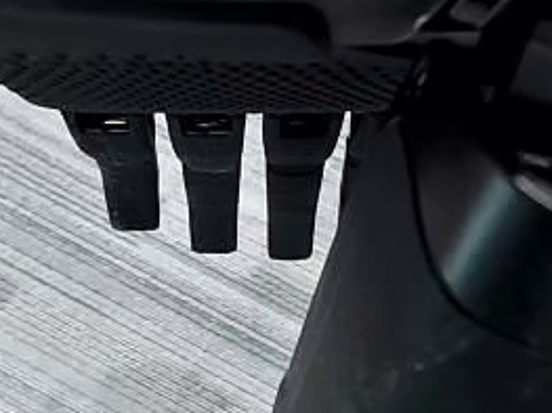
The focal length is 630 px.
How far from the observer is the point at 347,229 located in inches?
2.63

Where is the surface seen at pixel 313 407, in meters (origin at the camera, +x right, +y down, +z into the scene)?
(0.004, 0.021, 0.067)

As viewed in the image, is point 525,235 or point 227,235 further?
point 227,235

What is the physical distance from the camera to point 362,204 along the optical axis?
0.06 metres

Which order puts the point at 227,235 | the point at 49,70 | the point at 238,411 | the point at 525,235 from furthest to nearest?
1. the point at 238,411
2. the point at 227,235
3. the point at 49,70
4. the point at 525,235

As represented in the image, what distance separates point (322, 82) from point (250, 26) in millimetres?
18

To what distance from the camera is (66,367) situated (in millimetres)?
541

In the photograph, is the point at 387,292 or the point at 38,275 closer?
the point at 387,292

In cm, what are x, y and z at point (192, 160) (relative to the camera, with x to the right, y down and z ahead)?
(-1.9, -1.1, 14.7)

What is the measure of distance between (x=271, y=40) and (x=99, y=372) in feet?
1.73

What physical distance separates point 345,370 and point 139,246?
543mm

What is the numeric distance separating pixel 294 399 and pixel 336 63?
0.04 metres

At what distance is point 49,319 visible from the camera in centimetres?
55.3

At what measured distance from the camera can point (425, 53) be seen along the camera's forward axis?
64 millimetres

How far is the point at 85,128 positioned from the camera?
125 millimetres

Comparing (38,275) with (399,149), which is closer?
(399,149)

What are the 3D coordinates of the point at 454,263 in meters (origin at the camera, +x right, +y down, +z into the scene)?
(0.015, 0.005, 0.052)

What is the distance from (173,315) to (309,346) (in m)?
0.52

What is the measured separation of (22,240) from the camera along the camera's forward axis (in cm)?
57.3

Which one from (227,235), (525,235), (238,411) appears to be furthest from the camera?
(238,411)

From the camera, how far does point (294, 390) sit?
0.07 m

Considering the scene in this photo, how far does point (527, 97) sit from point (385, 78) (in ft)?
0.06

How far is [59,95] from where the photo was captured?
0.296 ft
